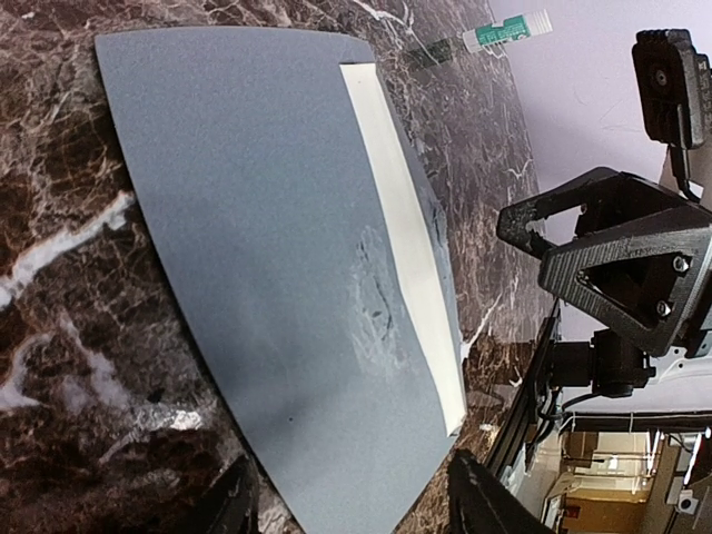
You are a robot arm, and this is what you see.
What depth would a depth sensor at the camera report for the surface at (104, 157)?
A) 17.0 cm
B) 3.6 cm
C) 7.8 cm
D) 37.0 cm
C
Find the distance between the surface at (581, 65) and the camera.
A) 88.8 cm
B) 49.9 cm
B
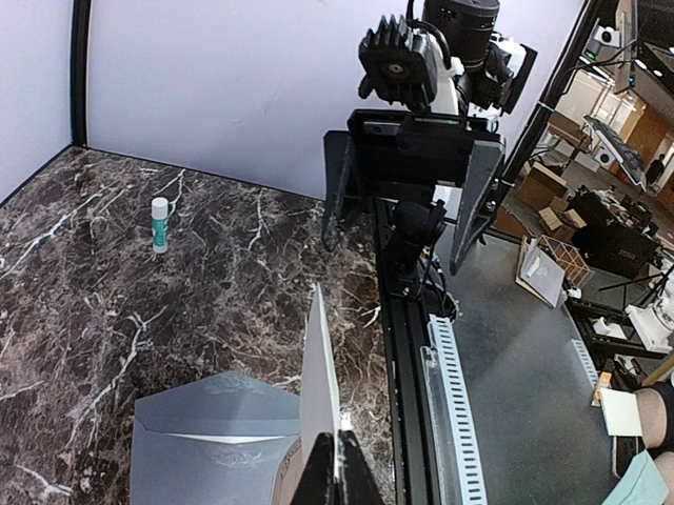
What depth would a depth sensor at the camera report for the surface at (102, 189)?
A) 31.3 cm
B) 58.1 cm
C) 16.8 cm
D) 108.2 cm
B
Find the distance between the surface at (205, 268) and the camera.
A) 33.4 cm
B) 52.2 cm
B
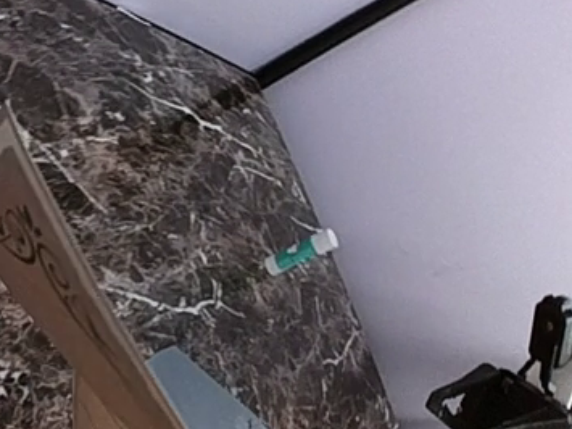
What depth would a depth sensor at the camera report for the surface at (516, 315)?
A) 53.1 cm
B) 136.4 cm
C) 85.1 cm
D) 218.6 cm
C
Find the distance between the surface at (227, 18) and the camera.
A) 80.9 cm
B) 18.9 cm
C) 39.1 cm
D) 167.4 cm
A
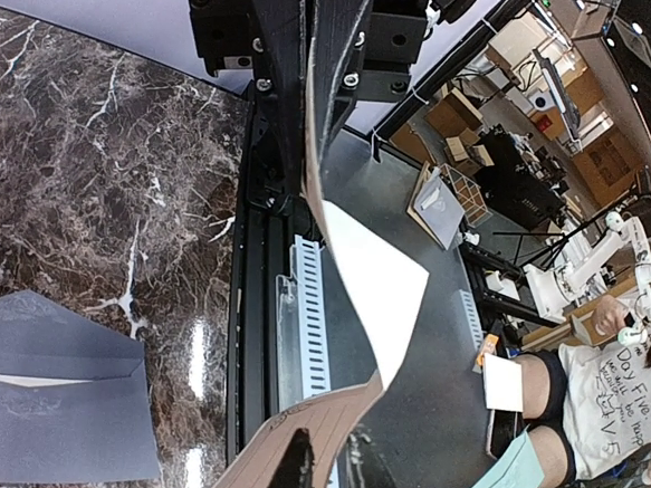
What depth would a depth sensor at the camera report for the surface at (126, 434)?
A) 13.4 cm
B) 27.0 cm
B
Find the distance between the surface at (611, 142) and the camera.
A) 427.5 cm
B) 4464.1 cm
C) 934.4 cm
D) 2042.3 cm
A
